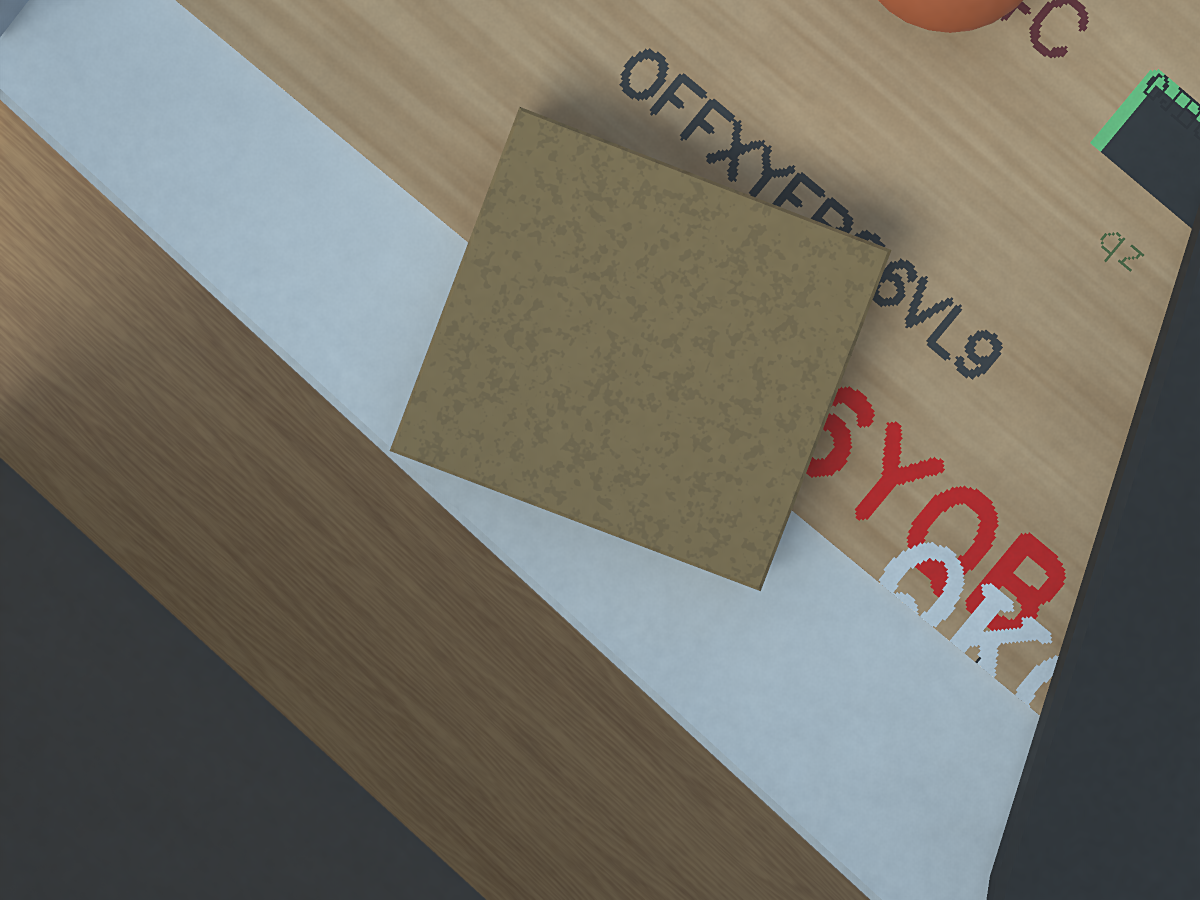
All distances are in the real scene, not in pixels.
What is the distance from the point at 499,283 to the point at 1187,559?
0.547 feet

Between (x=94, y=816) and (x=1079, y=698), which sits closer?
(x=1079, y=698)

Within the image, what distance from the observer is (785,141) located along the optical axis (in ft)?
1.416

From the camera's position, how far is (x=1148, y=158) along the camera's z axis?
1.422ft

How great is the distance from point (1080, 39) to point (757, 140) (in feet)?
0.254

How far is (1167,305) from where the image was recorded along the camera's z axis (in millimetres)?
435

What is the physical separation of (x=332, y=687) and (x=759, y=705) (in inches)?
34.37

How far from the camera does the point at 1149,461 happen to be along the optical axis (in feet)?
1.397

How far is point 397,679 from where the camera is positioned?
4.189 feet

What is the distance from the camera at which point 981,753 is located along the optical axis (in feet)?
1.438

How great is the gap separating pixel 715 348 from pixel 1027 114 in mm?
95

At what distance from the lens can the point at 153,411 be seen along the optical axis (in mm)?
1267

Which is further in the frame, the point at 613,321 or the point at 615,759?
the point at 615,759

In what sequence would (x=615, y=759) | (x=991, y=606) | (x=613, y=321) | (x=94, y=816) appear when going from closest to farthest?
(x=613, y=321) → (x=991, y=606) → (x=94, y=816) → (x=615, y=759)

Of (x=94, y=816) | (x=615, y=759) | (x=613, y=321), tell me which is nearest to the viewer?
(x=613, y=321)

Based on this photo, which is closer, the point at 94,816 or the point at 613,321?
the point at 613,321

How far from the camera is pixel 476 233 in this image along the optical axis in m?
0.406

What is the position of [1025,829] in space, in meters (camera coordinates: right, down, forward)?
(0.096, 0.086, 0.428)

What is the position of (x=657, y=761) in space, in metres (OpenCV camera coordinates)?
(0.039, 0.211, 1.282)

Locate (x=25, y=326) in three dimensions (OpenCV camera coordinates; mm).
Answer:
(-384, -83, 1264)

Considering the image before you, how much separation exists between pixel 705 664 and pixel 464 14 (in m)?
0.158

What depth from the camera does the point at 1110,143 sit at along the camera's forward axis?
1.421ft

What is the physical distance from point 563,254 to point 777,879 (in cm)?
95.0
